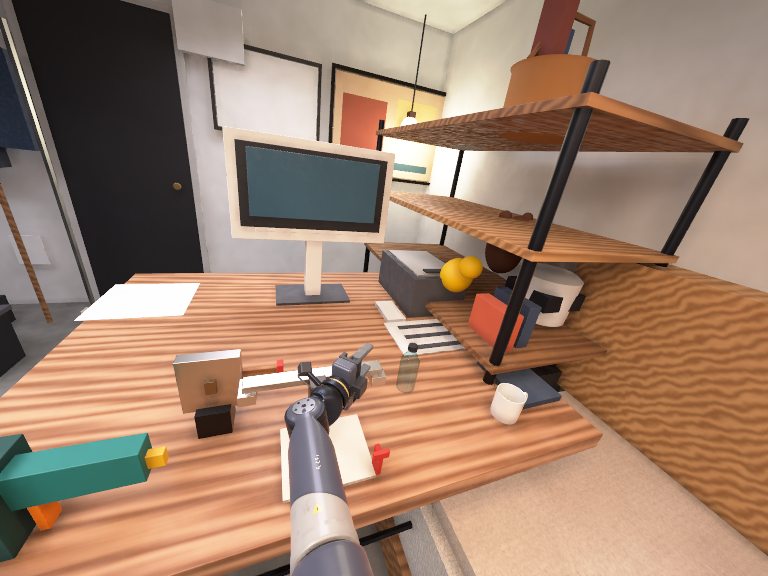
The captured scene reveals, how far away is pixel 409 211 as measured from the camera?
3.28 metres

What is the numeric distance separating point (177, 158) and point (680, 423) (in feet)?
11.23

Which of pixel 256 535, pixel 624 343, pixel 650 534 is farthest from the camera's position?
pixel 624 343

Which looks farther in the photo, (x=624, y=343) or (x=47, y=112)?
(x=47, y=112)

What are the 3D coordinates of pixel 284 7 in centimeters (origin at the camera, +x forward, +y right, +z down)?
(220.9, -77.9, -219.5)

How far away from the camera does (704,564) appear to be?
0.82 m

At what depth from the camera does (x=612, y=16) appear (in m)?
1.44

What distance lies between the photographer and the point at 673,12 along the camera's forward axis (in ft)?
4.02

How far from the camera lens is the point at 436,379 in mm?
1066

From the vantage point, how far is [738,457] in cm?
90.7

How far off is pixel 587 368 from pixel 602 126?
3.401ft

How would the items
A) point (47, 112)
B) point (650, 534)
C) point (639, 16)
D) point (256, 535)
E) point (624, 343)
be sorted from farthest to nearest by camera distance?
point (47, 112), point (639, 16), point (624, 343), point (650, 534), point (256, 535)

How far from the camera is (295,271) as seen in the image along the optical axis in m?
3.12

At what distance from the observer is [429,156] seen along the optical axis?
3.03 m

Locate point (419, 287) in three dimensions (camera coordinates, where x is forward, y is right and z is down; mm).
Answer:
(1419, 178, -3)

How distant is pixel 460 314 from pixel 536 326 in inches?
14.68

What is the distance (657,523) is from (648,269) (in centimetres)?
86.9

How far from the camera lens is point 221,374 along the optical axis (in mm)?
706

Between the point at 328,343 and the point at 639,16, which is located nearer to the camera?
the point at 328,343

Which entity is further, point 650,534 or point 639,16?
point 639,16

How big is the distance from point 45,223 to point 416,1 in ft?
11.32

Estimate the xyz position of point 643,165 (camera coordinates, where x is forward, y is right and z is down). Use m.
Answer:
(1.339, 1.230, -0.581)

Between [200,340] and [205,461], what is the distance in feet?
1.78
